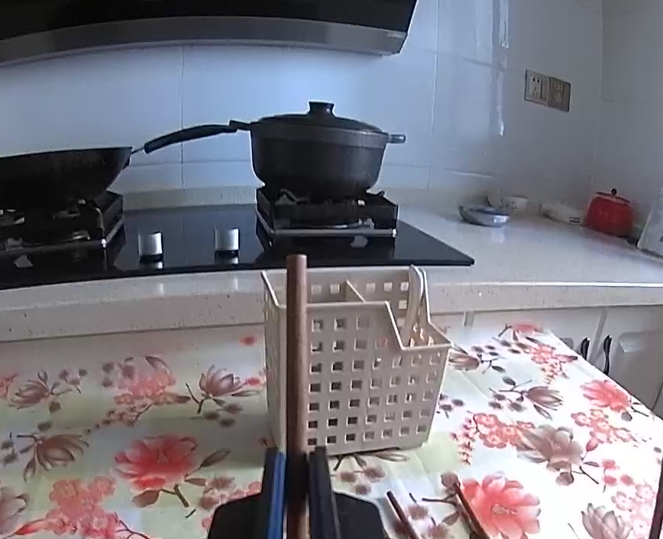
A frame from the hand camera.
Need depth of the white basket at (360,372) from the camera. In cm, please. About 36.4 cm.
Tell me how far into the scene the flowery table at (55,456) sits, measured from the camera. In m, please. About 0.349 m.
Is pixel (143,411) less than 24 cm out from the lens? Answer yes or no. No.
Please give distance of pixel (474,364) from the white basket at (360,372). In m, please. About 0.272 m.
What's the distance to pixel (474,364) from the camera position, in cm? About 58.0 cm.
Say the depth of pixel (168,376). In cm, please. About 50.1 cm.
